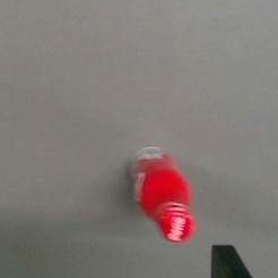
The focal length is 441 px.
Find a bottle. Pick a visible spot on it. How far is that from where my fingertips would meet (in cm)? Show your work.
Where the fingertips would meet: at (76, 254), depth: about 15.5 cm
Bottle: at (163, 195), depth: about 38.2 cm
Ahead = object depth - fingertip depth = 38.2 - 15.5 = 22.7 cm
Right of the fingertips: about 6.1 cm
Down from the fingertips: about 2.7 cm
Total distance = sqrt(ahead^2 + right^2 + down^2) = sqrt(22.7^2 + 6.1^2 + 2.7^2) = 23.7 cm
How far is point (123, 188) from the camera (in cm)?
53.4
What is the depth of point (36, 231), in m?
0.54
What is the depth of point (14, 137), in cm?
52.3
